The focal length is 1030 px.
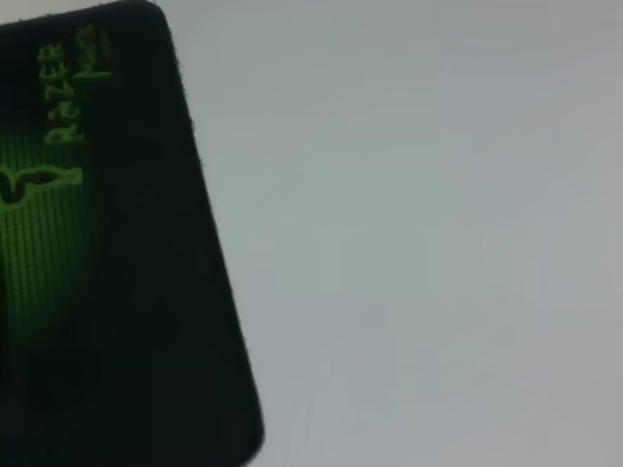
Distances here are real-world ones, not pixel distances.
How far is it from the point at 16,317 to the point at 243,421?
108 mm

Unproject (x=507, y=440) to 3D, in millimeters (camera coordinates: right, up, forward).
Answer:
(71, -75, 386)

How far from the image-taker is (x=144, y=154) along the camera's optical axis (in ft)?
1.553

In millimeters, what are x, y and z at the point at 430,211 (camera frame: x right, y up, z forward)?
(51, 10, 451)

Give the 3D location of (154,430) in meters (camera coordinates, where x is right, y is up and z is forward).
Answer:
(-0.059, -0.075, 0.389)

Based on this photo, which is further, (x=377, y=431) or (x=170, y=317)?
(x=170, y=317)

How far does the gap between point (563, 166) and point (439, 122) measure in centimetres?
5.8

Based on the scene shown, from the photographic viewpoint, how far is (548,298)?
1.386ft

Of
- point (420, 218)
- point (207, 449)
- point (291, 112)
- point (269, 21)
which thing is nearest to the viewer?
point (207, 449)

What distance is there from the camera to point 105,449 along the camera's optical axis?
385 millimetres

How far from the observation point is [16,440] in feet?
1.270

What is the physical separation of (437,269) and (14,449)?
0.183m

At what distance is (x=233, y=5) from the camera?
534 mm

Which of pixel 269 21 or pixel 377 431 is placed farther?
pixel 269 21

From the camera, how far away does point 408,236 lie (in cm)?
44.2

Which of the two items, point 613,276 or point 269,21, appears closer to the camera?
point 613,276

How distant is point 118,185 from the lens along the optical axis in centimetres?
46.2

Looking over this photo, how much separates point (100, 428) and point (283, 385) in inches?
2.84

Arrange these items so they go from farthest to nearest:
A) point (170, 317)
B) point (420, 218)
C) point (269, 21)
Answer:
point (269, 21), point (420, 218), point (170, 317)

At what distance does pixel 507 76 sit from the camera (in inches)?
19.58

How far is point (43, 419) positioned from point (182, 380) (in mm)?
55

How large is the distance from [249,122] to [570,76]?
15.1 cm

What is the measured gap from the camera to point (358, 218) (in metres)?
0.449
